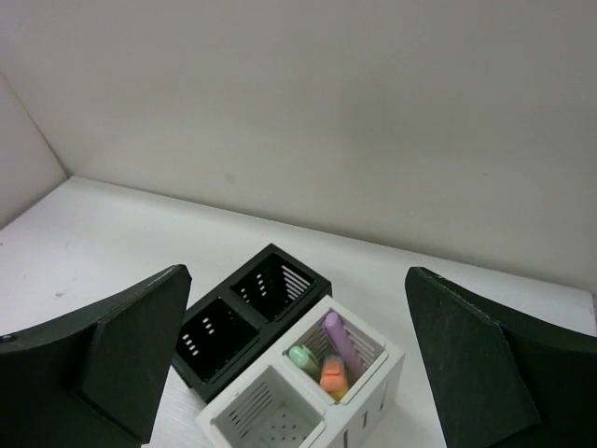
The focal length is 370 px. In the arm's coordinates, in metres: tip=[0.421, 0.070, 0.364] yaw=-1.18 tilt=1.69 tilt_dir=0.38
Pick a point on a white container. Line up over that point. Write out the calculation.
White container: at (272, 406)
Where the gripper would land: below the image
Error right in the image: about -0.064 m
Error up in the image: about 0.072 m
Image right, in the arm's axes = (cos(yaw), sin(yaw)) = (cos(-1.18), sin(-1.18)) = (0.381, -0.925)
Image up, in the arm's axes = (-sin(yaw), cos(yaw)) = (0.925, 0.381)
Move = error right * image right + error up * image up = -0.064 * (0.381, -0.925) + 0.072 * (0.925, 0.381) = (0.042, 0.087) m
Goal = tip + move = (0.421, 0.070) + (0.042, 0.087) = (0.463, 0.157) m
Distance to move = sqrt(0.042^2 + 0.087^2) = 0.097 m
Lined up to begin with (within 0.02 m)? 0.097 >= 0.02, so no
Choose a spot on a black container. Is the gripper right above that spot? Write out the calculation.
Black container: at (252, 326)
Where the gripper would land: below the image
Error right in the image: about -0.076 m
Error up in the image: about 0.125 m
Image right, in the arm's axes = (cos(yaw), sin(yaw)) = (cos(-1.18), sin(-1.18)) = (0.381, -0.925)
Image up, in the arm's axes = (-sin(yaw), cos(yaw)) = (0.925, 0.381)
Move = error right * image right + error up * image up = -0.076 * (0.381, -0.925) + 0.125 * (0.925, 0.381) = (0.087, 0.118) m
Goal = tip + move = (0.421, 0.070) + (0.087, 0.118) = (0.508, 0.188) m
Distance to move = sqrt(0.087^2 + 0.118^2) = 0.147 m
Lined up (within 0.02 m)? 0.147 >= 0.02, so no
